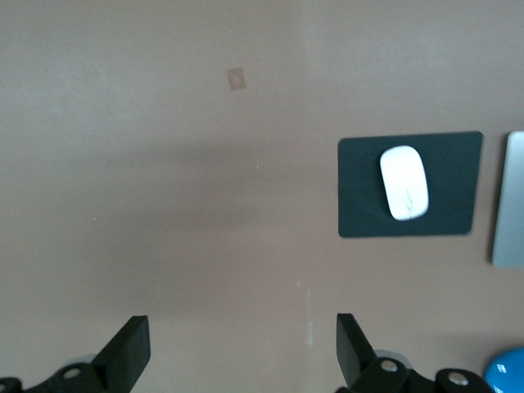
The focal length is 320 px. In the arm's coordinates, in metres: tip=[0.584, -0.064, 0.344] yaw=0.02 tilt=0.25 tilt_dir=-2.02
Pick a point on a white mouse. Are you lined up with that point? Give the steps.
White mouse: at (401, 163)
Going straight down, the gripper lands at: (283, 170)
Offset right in the image ≈ 0.172 m
Offset up in the image ≈ 0.015 m
Image right, in the arm's axes = (cos(yaw), sin(yaw)) = (cos(0.02), sin(0.02)) = (1.000, 0.020)
Image up, in the arm's axes = (-sin(yaw), cos(yaw)) = (-0.020, 1.000)
Move = offset right * image right + offset up * image up = 0.172 * (1.000, 0.020) + 0.015 * (-0.020, 1.000) = (0.172, 0.018) m
New position = tip + move = (0.584, -0.064) + (0.172, 0.018) = (0.756, -0.046) m
Length of the move = sqrt(0.172^2 + 0.018^2) = 0.173 m
Lined up (within 0.02 m)? 0.173 >= 0.02, so no
